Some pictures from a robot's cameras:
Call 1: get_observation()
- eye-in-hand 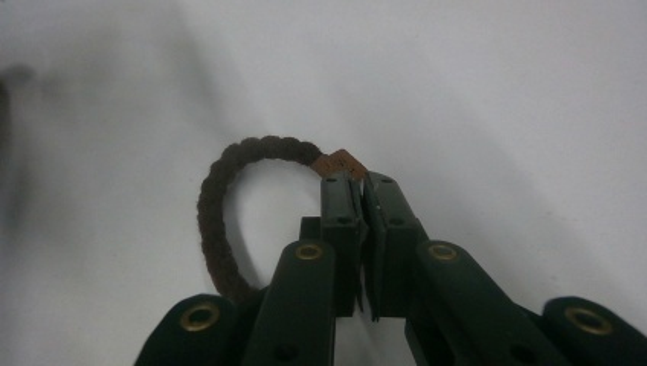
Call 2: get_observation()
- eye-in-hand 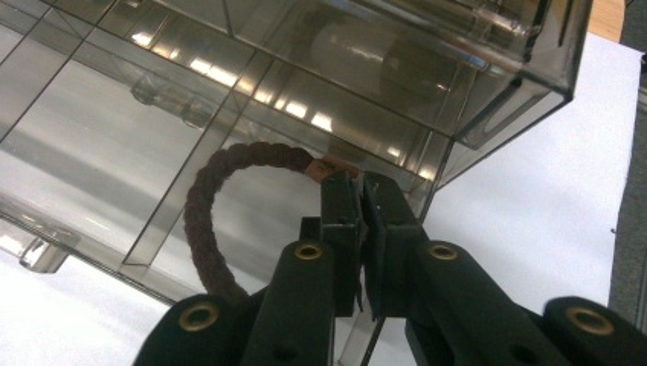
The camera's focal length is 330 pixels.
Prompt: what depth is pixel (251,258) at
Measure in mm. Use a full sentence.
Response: In this image, the depth of pixel (251,258) is roughly 148 millimeters.

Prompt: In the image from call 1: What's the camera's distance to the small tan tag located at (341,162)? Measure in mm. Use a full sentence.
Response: Seen from the camera, the small tan tag located at (341,162) lies at a depth of 113 millimeters.

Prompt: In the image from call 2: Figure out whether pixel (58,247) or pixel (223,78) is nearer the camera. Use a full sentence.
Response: Of pixel (58,247) and pixel (223,78), the one nearer the lens is pixel (58,247).

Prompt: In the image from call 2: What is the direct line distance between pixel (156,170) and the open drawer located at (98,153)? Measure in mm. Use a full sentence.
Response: Measured in 3D, the distance from pixel (156,170) to the open drawer located at (98,153) is 29 millimeters.

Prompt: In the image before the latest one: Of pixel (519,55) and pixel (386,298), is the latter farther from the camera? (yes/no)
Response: no

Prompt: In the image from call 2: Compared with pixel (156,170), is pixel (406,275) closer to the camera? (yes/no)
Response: yes

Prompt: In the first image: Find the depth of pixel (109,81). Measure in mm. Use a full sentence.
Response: Measured from the camera, pixel (109,81) is 150 millimeters away.

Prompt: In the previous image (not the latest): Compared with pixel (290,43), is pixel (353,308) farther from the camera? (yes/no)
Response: no

